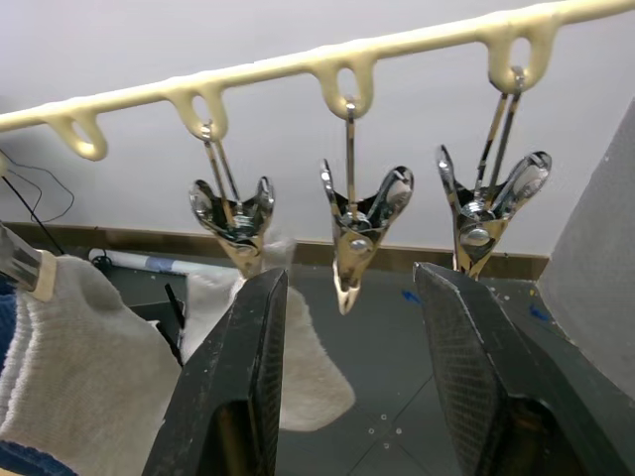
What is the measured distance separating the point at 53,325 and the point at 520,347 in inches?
7.41

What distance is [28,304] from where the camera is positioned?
0.537 ft

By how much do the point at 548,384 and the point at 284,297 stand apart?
57 millimetres

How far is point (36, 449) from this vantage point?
18.0cm

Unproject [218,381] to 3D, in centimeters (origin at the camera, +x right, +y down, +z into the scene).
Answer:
(-1.6, 2.4, 6.3)

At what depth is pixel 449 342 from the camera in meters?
0.082

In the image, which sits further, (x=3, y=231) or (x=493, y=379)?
(x=3, y=231)

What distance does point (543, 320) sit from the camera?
1013 mm

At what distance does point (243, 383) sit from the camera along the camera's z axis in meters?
0.062

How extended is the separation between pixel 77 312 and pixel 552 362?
7.88 inches

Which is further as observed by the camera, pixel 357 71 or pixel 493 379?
pixel 357 71

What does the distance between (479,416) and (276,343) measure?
0.131ft

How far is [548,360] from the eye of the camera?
6.6cm

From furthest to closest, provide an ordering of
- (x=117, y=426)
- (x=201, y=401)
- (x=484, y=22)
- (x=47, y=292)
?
1. (x=117, y=426)
2. (x=47, y=292)
3. (x=484, y=22)
4. (x=201, y=401)

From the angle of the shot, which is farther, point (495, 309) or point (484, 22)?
point (484, 22)

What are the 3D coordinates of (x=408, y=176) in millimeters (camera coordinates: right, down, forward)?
(39, -26, 166)

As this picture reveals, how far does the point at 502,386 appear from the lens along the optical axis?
0.201 ft

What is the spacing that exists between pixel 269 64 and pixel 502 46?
0.256ft

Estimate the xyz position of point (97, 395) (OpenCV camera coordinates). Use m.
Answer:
(-0.119, 0.086, 0.207)

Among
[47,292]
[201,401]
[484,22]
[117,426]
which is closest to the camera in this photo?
[201,401]

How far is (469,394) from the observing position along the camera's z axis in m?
0.071

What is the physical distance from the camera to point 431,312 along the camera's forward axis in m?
0.095

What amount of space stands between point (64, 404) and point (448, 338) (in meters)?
0.194
